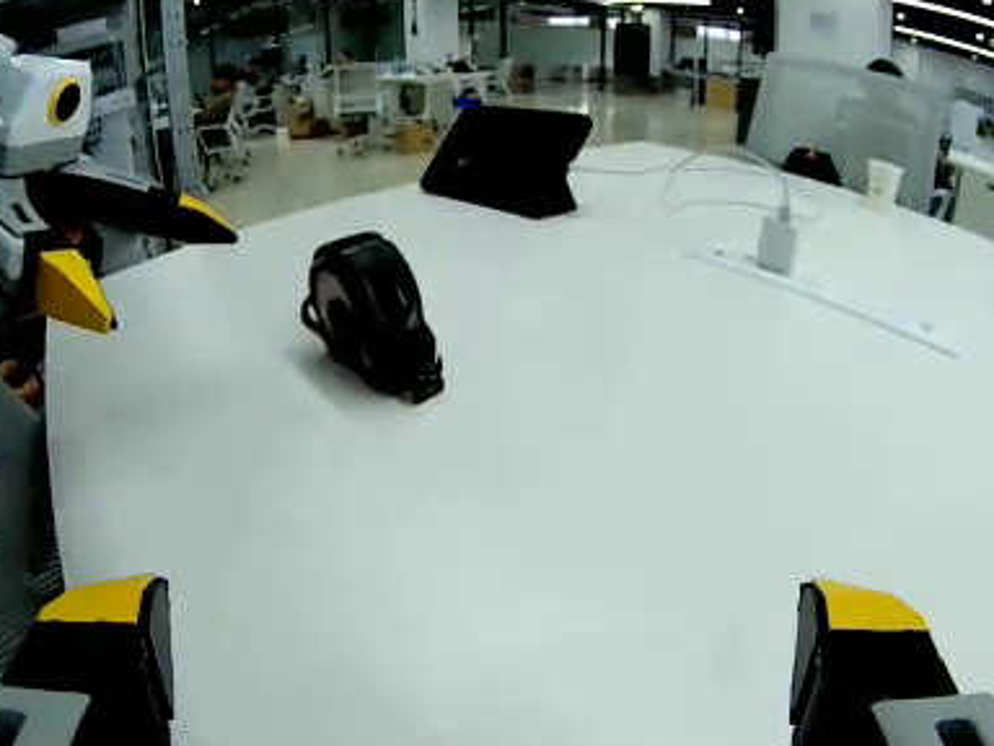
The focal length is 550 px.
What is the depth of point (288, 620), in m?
0.188
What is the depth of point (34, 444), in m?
0.281
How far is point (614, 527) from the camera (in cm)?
23.2
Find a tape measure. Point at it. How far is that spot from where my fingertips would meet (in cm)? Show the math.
Where the fingertips would meet: at (500, 568), depth ≈ 12.5 cm
Tape measure: at (376, 317), depth ≈ 31.2 cm
Forward = object depth − fingertip depth = 31.2 − 12.5 = 18.7 cm
Right of the fingertips ≈ -6.6 cm
Down from the fingertips ≈ -6.2 cm
Straight-line distance = √(forward² + right² + down²) = √(18.7² + (-6.6)² + (-6.2)²) = 20.8 cm
